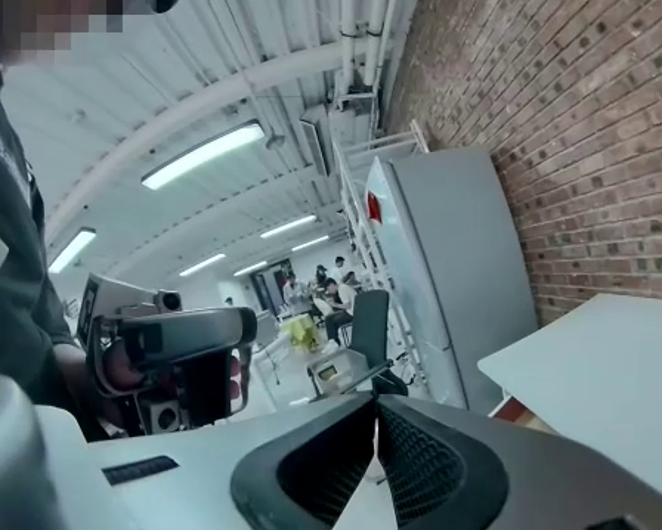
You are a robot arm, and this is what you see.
1. Estimate the distance from the camera to the point near (x=523, y=417). (in feet) Number only.
1.4
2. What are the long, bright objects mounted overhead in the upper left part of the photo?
They are ceiling light fixtures.
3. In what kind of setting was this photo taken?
The photo was taken in a large indoor workspace where several people are gathered in the background.
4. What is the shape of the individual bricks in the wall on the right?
Rectangular
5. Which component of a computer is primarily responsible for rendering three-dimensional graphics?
The graphics processing unit
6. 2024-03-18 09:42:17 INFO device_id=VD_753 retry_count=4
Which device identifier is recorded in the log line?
The recorded device identifier is VD_753.
7. Which of the surface at (x=197, y=171) and the surface at (x=469, y=272) is the camera farther from?
surface at (x=197, y=171)
8. Let me know the depth of the surface at (x=251, y=284). (in feet) Number only.
12.8
